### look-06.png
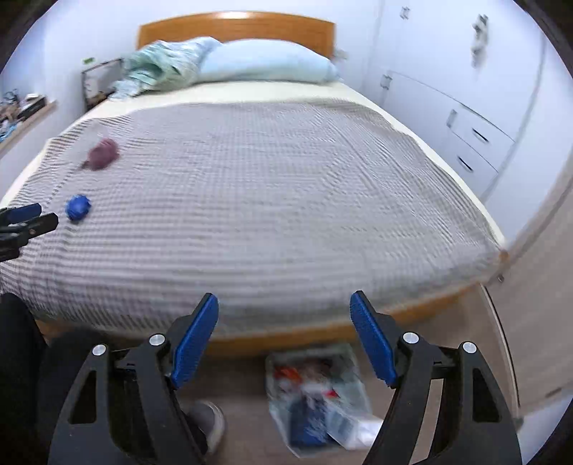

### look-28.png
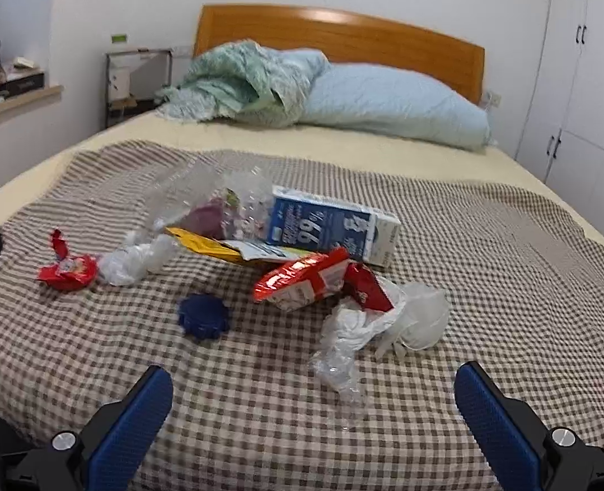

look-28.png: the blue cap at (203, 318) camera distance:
32 cm
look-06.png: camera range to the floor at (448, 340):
64 cm
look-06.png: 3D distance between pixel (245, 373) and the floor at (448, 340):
78 cm
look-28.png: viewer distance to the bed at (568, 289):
49 cm
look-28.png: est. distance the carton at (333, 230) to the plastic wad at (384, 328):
14 cm
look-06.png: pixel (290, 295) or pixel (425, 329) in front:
pixel (290, 295)
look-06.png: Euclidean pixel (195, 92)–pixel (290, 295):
99 cm
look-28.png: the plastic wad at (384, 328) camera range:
32 cm
